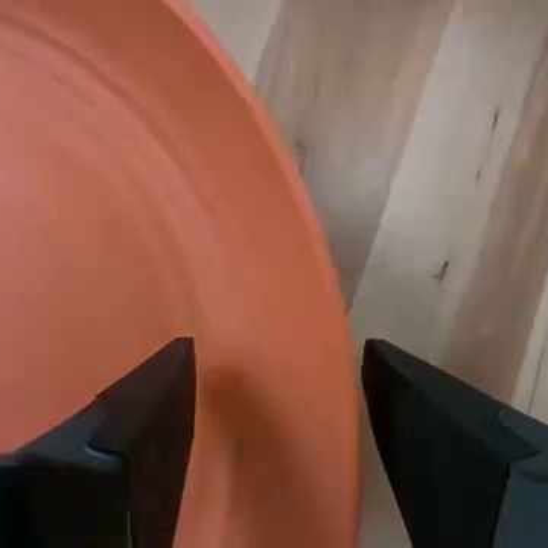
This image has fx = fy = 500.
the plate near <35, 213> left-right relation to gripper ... Left.
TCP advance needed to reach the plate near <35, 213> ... 28 millimetres.
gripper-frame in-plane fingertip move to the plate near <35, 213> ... Left 65 millimetres / up 27 millimetres.
